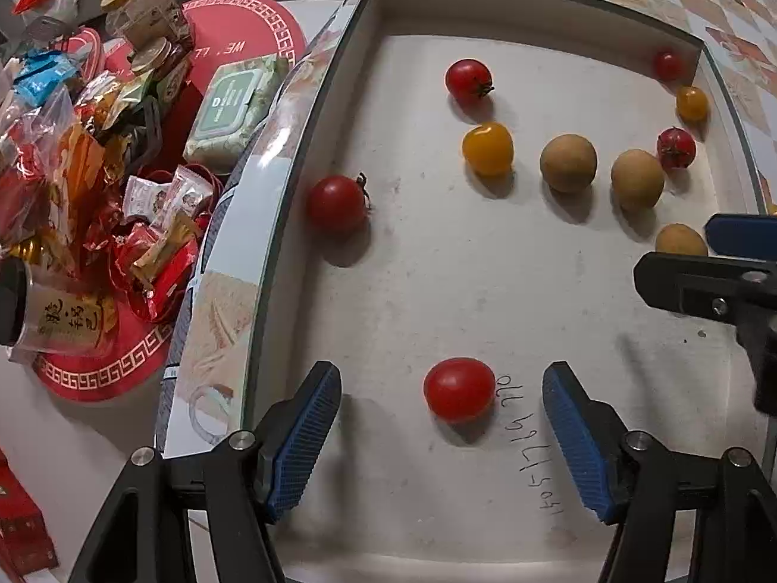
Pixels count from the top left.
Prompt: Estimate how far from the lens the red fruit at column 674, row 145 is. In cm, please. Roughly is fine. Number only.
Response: 15

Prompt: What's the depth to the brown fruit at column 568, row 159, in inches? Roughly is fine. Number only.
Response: 5

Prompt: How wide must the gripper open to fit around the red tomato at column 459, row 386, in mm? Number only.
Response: 23

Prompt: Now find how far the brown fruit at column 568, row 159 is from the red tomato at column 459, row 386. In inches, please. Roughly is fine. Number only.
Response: 4

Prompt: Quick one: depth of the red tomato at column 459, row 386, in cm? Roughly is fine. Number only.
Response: 11

